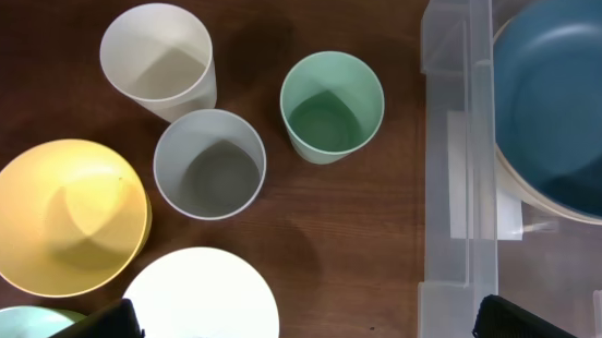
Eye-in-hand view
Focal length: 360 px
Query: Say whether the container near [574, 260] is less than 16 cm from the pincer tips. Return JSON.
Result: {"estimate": false}
